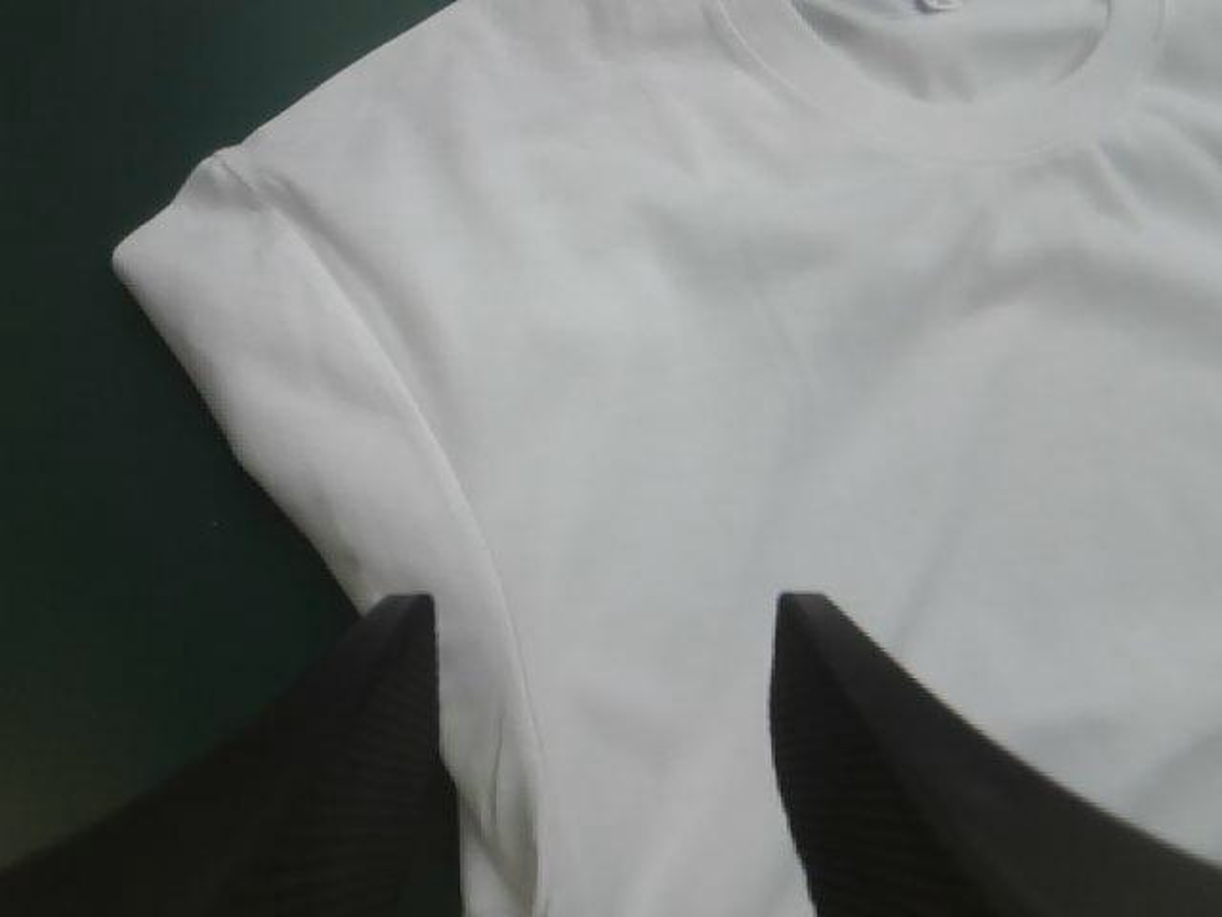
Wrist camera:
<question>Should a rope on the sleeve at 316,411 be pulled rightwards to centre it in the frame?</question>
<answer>yes</answer>
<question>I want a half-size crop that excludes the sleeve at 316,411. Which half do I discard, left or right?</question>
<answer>left</answer>
